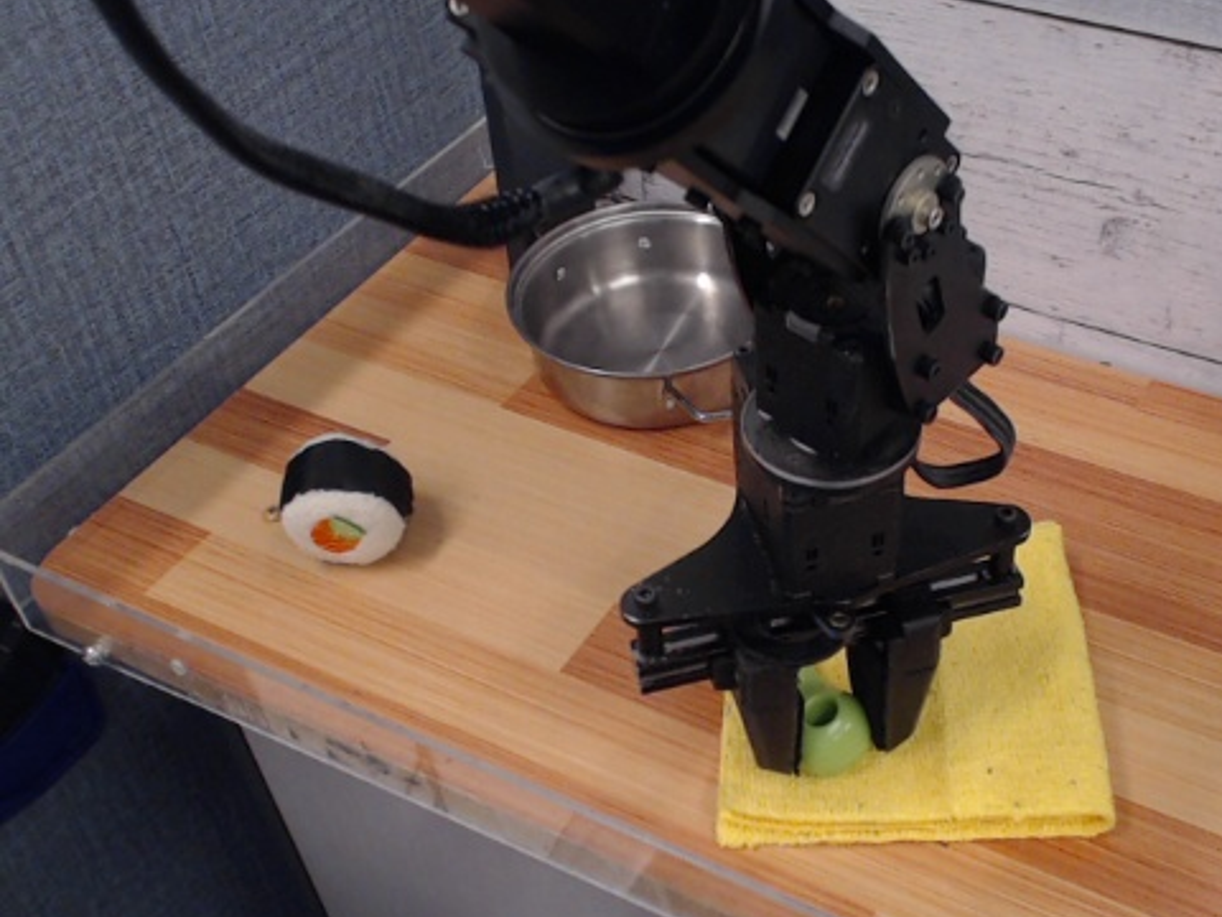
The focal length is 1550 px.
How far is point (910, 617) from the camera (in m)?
0.38
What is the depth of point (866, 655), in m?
0.42
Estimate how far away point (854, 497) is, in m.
0.35
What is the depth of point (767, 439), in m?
0.34
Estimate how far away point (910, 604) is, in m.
0.38
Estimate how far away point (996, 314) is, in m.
0.33
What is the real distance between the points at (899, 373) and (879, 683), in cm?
12.3
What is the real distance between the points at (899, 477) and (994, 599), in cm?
7.3
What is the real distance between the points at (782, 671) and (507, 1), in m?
0.21
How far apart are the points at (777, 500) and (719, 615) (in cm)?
3.4
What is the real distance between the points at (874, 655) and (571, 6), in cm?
24.4
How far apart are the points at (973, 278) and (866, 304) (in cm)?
2.2
